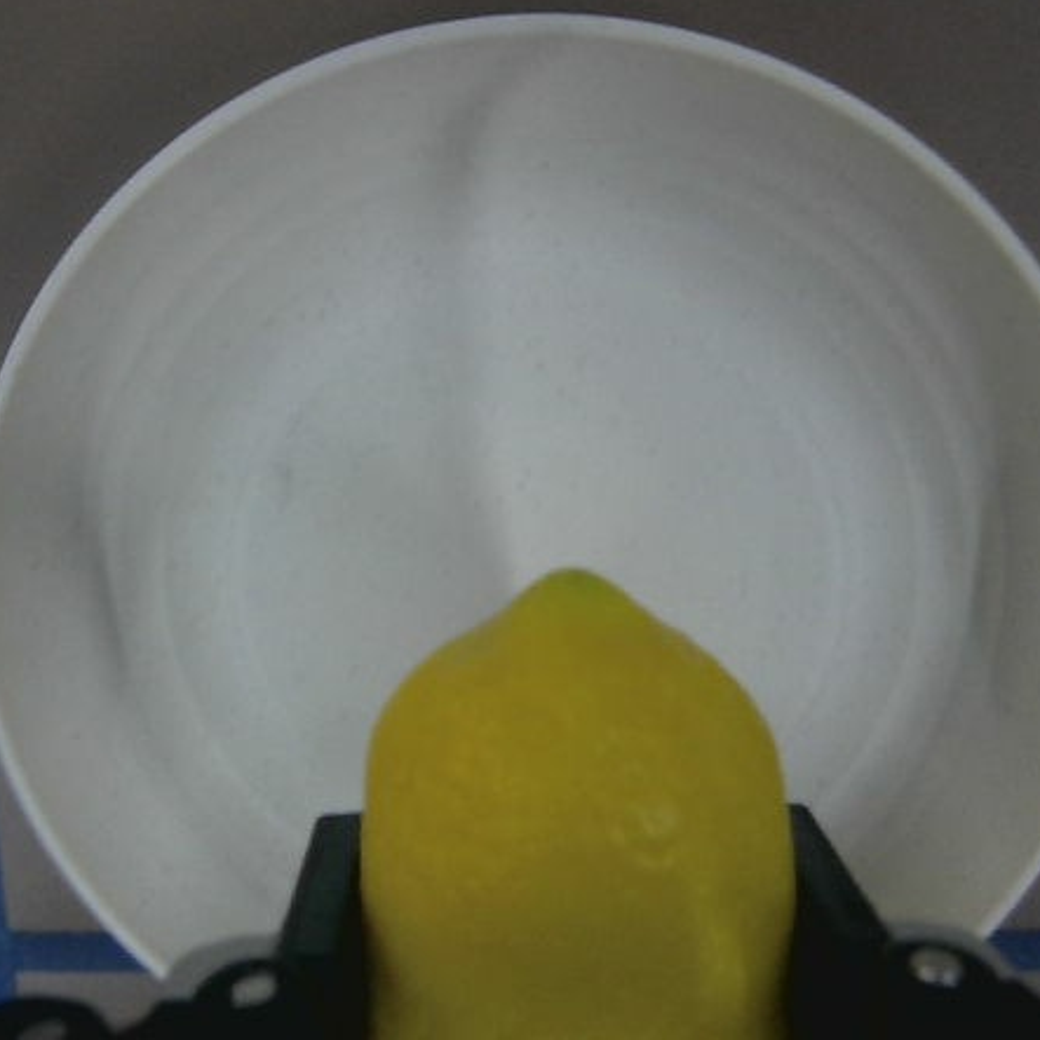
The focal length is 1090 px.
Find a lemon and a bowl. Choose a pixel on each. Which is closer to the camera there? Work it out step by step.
Lemon: pixel (576, 846), depth ≈ 12.3 cm
Bowl: pixel (491, 301), depth ≈ 19.8 cm
Depths: 12.3 < 19.8
Closer to the camera: lemon
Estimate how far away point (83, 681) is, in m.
0.20
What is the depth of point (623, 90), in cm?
17.6
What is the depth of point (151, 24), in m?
0.20
